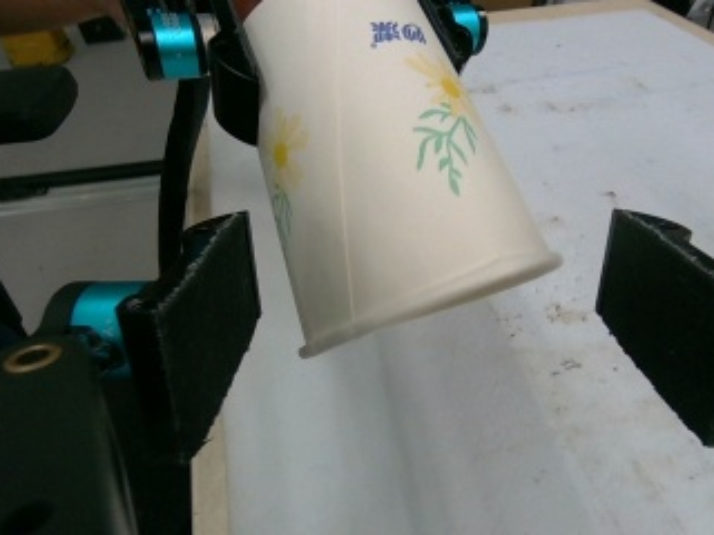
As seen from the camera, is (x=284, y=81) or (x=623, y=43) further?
(x=623, y=43)

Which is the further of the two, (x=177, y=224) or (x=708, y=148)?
(x=708, y=148)

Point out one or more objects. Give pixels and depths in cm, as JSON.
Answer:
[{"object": "cup", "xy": [387, 157], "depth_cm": 10.2}]

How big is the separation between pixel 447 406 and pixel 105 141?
5.390 ft

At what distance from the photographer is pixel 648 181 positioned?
0.32 metres

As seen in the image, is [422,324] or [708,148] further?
[708,148]

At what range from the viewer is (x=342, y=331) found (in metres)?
0.10

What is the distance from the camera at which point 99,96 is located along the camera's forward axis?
1.77m

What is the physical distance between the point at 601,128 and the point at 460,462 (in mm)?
297

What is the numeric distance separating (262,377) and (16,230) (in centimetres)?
134.8

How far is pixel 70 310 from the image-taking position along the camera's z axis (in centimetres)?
8.3

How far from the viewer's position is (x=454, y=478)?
0.19 meters

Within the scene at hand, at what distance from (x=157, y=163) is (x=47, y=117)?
117.2 cm

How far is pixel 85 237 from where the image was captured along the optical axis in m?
1.26

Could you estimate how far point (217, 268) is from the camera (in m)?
0.09

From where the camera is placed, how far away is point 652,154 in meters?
0.34

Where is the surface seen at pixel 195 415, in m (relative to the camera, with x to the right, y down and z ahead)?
(-0.025, 0.023, 0.078)

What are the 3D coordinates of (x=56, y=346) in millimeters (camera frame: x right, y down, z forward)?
(-41, 11, 69)
